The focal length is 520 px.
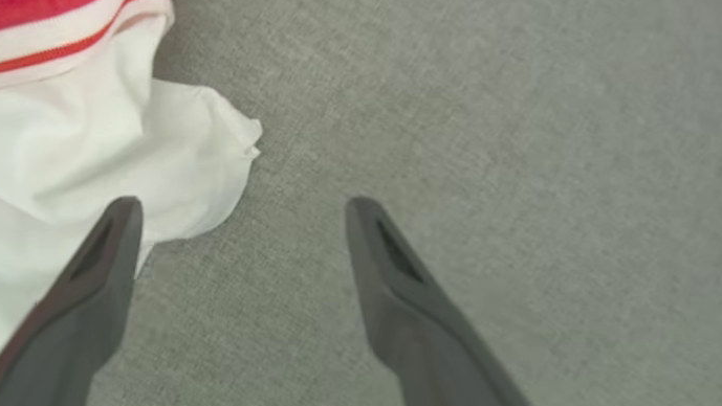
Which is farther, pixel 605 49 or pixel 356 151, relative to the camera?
pixel 605 49

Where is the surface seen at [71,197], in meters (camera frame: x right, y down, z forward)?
(-0.079, -0.001, 0.129)

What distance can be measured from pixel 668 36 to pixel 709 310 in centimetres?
11.6

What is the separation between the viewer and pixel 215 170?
0.154m

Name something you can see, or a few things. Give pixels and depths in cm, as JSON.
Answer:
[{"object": "garment", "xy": [40, 177], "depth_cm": 12.3}]

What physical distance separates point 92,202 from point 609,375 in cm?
20.8

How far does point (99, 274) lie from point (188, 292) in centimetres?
9.3

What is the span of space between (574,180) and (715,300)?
0.086 m

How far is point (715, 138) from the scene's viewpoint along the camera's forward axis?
0.249 meters

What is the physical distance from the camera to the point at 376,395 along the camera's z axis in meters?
0.194

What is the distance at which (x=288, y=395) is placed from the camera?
0.598ft

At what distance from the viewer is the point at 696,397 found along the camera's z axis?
248 millimetres

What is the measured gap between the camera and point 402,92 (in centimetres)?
19.3

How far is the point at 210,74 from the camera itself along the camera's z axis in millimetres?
167

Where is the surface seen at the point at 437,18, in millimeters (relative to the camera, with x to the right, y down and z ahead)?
(28, -69, 198)

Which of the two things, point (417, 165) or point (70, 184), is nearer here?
point (70, 184)

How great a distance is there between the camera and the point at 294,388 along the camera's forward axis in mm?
183

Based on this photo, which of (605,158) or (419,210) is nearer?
(419,210)
